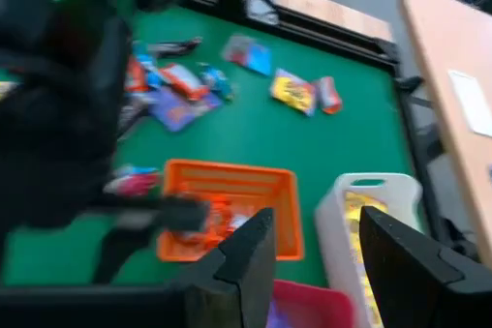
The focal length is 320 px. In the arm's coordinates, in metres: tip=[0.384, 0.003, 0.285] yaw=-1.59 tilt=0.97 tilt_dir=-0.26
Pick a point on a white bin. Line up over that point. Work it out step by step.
White bin: pixel (338, 235)
Spot straight below the gripper: (207, 326)
Gap right in the picture ≈ 0.136 m
Gap up in the picture ≈ 0.101 m
Picture right, in the arm's axes = (cos(yaw), sin(yaw)) = (cos(-1.59), sin(-1.59)) = (-0.019, -1.000)
Picture up, in the arm's axes = (-sin(yaw), cos(yaw)) = (1.000, -0.019)
Move = gap right * picture right + gap up * picture up = 0.136 * (-0.019, -1.000) + 0.101 * (1.000, -0.019) = (0.098, -0.138) m
Goal = tip + move = (0.384, 0.003) + (0.098, -0.138) = (0.482, -0.135) m
Distance to move = sqrt(0.098^2 + (-0.138)^2) = 0.169 m
Lined up before moving (within 0.02 m)? 0.169 >= 0.02, so no
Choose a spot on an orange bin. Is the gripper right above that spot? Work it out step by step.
Orange bin: pixel (235, 204)
Spot straight below the gripper: (207, 326)
Gap right in the picture ≈ 0.015 m
Gap up in the picture ≈ 0.142 m
Picture right, in the arm's axes = (cos(yaw), sin(yaw)) = (cos(-1.59), sin(-1.59)) = (-0.019, -1.000)
Picture up, in the arm's axes = (-sin(yaw), cos(yaw)) = (1.000, -0.019)
Move = gap right * picture right + gap up * picture up = 0.015 * (-0.019, -1.000) + 0.142 * (1.000, -0.019) = (0.142, -0.018) m
Goal = tip + move = (0.384, 0.003) + (0.142, -0.018) = (0.526, -0.015) m
Distance to move = sqrt(0.142^2 + (-0.018)^2) = 0.143 m
Lined up (within 0.02 m)? 0.143 >= 0.02, so no
